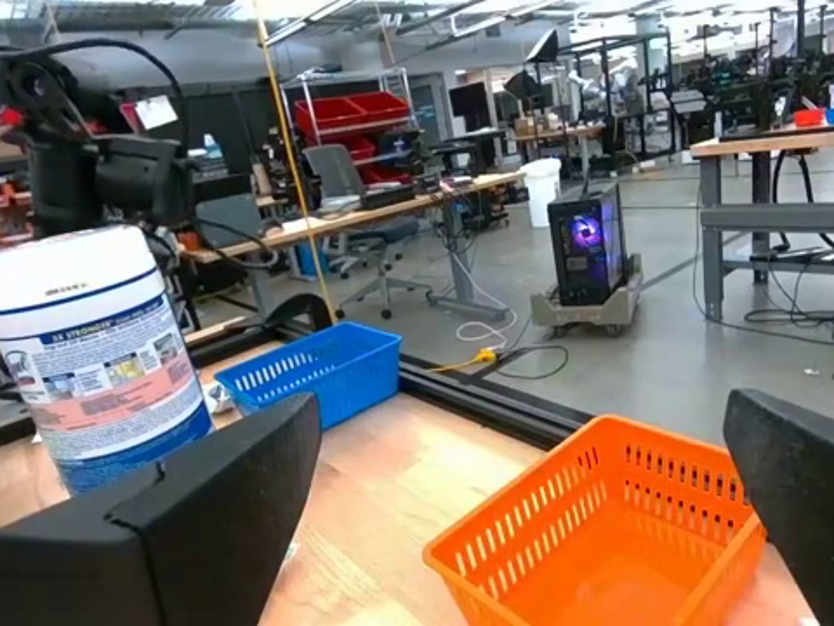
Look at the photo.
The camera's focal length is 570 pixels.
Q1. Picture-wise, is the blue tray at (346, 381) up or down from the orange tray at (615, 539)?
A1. up

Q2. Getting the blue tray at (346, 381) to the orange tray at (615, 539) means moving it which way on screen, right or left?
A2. right

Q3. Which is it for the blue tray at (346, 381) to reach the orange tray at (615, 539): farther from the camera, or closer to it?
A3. closer

